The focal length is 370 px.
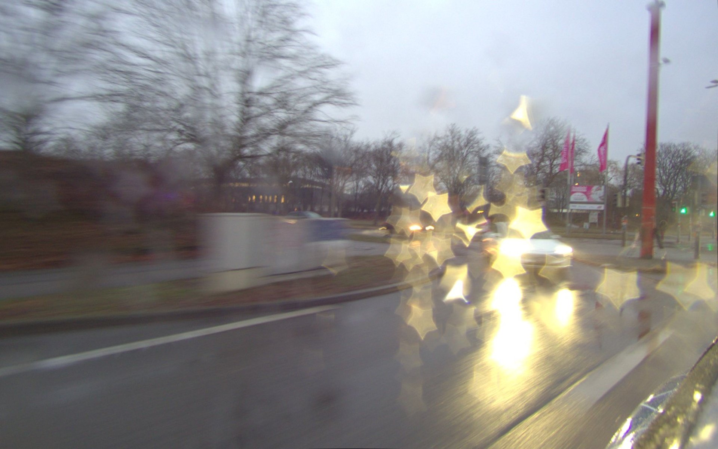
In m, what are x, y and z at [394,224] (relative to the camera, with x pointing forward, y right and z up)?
(25.30, 2.76, -0.28)

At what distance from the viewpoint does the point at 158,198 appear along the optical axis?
1228cm

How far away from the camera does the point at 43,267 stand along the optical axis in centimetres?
843

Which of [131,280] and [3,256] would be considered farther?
[3,256]

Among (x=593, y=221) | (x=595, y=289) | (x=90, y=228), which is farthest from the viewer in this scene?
(x=593, y=221)

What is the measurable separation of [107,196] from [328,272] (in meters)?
8.87

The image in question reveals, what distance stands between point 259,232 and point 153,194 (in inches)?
278

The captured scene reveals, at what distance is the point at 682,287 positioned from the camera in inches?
333

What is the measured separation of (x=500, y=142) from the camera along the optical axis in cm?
3927

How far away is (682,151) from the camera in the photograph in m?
56.7

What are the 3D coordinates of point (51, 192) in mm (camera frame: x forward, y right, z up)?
(11125, -9066, 797)

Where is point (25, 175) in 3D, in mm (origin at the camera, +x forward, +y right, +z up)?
(10445, -9237, 1217)

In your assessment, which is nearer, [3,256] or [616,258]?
[3,256]

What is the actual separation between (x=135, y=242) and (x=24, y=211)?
291cm

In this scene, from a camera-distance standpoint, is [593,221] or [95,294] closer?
[95,294]

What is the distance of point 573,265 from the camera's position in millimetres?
12004

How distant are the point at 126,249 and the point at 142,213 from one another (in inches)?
76.0

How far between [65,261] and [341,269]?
656 centimetres

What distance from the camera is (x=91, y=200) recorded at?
11758mm

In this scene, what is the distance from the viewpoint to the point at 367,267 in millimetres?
9260

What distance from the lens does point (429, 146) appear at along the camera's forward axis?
56.2m

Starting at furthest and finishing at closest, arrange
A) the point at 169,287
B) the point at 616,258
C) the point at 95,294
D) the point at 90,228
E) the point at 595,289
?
the point at 616,258 > the point at 90,228 > the point at 595,289 > the point at 169,287 > the point at 95,294

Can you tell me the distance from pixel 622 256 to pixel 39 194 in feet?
65.2
